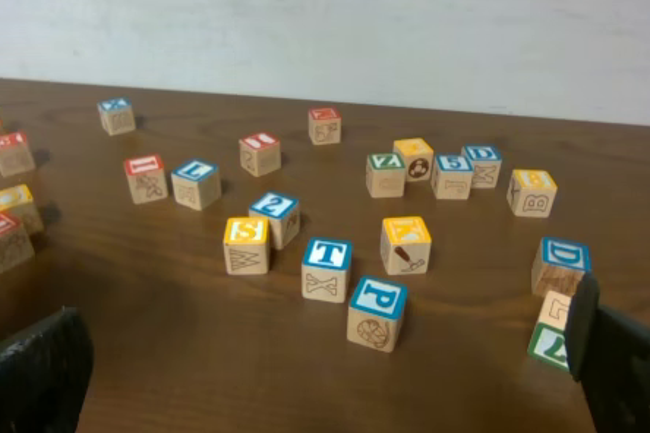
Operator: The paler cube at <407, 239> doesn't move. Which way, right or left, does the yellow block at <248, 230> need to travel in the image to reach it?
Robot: Right.
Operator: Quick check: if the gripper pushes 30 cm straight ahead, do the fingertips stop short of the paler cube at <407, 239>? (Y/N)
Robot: N.
